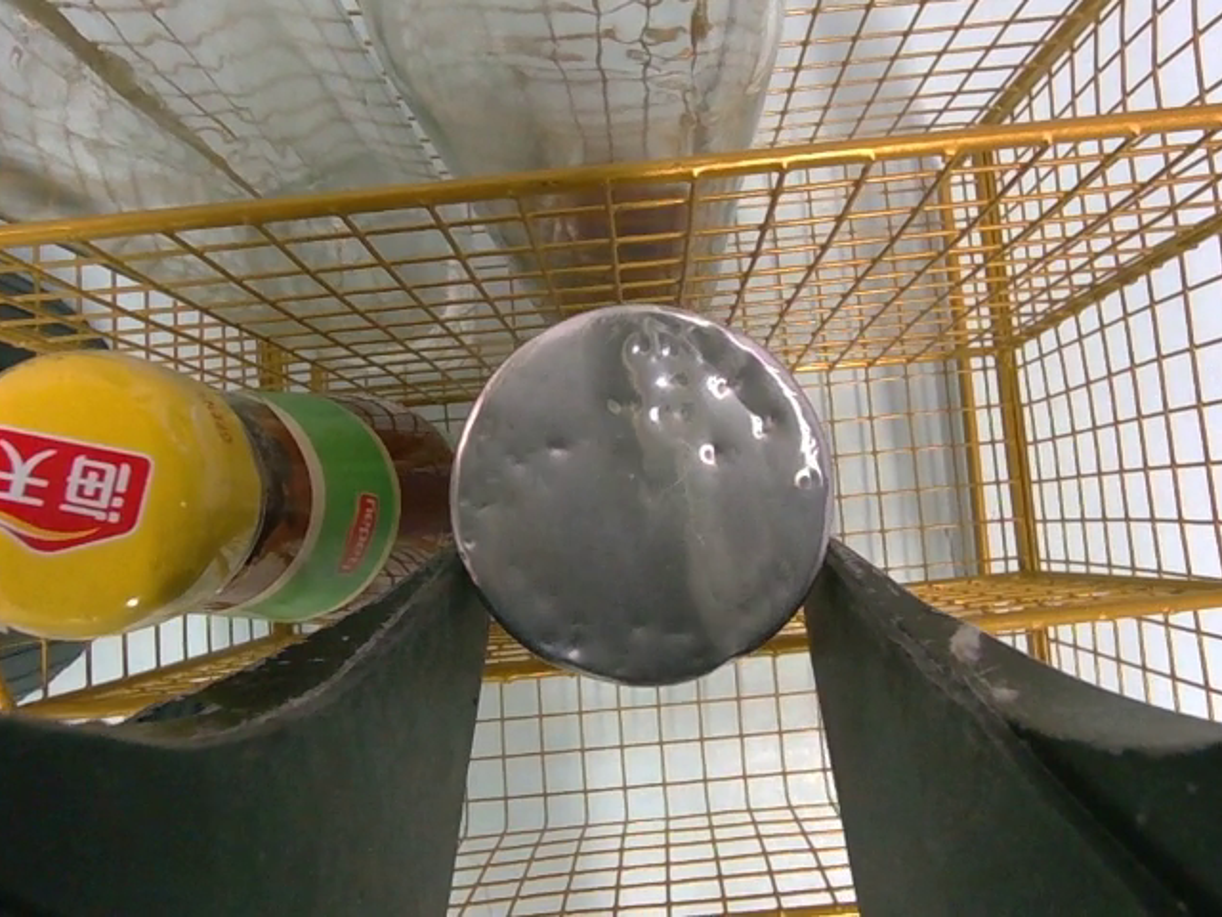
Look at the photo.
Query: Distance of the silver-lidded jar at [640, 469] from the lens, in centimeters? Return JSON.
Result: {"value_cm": 11.8}
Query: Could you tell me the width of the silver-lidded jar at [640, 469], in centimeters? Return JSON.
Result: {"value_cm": 5.5}
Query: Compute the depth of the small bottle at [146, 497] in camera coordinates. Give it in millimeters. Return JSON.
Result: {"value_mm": 87}
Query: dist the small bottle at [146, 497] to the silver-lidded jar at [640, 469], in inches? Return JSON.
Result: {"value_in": 2.4}
